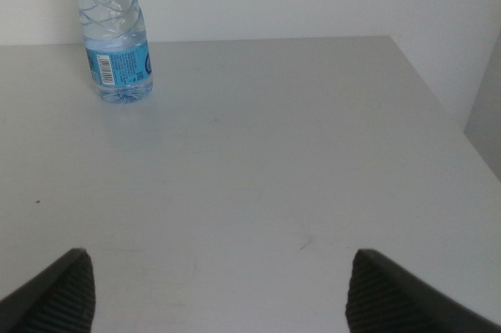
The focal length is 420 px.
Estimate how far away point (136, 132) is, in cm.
42.5
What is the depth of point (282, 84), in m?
0.49
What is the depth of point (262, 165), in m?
0.37
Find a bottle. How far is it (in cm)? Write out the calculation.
Pixel: (111, 18)
Endpoints: (87, 51), (146, 42)
Size in the image = sqrt((146 - 87)^2 + (51 - 42)^2) = 60 px
True size ≈ 6.2 cm
Depth = focal length * true size / size in the image = 420 * 6.2 / 60 = 43.4 cm
